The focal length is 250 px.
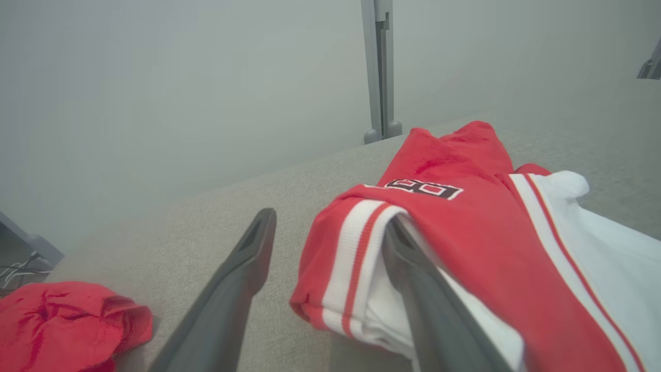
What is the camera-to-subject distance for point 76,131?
517 mm

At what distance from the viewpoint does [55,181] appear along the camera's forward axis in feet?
1.84

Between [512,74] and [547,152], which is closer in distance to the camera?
[547,152]

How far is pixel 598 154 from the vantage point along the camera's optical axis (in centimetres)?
26.8

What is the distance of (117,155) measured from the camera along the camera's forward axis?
0.57 m

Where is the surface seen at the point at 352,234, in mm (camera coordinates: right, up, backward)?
(9, -14, -100)

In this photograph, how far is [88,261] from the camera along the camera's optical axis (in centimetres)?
30.2

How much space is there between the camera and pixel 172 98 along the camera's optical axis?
53.3 cm

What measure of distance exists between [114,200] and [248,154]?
0.36m

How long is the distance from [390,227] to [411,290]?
0.082ft

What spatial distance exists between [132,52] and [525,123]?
693mm

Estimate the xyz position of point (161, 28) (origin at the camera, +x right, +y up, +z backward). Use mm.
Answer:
(-320, 322, -461)

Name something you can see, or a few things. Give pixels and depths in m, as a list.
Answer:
- red cloth (62,321): 0.180 m
- striped sleeve hem (356,243): 0.099 m

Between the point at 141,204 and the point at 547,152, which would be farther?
the point at 141,204

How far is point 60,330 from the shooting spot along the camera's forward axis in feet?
0.56

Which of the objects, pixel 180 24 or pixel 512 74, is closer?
pixel 180 24

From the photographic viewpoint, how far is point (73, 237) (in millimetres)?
656

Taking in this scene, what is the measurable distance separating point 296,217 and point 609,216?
28.1 cm
